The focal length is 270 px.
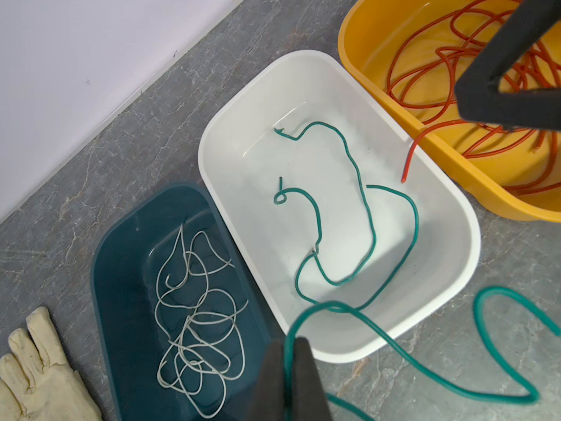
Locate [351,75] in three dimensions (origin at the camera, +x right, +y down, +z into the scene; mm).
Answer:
(63, -113, 237)

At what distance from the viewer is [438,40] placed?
276mm

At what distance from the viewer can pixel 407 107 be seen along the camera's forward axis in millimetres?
271

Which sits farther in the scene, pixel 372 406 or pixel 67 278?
pixel 67 278

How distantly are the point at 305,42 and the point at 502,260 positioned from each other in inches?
11.98

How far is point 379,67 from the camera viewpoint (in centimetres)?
29.1

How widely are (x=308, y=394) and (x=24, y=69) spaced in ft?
1.644

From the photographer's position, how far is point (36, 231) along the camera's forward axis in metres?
0.443

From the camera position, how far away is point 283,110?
0.309 metres

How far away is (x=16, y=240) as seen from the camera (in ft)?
1.495

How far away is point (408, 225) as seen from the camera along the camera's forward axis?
0.835ft

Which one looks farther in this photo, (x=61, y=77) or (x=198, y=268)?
(x=61, y=77)

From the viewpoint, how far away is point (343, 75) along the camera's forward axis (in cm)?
23.7

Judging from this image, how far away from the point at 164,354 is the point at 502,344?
326mm

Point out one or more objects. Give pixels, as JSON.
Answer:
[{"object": "green cable", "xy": [331, 305]}]

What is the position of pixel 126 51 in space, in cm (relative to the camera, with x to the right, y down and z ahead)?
(-23.0, -22.1, 39.7)

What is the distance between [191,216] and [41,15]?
0.961 ft

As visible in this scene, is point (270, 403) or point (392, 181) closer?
point (270, 403)
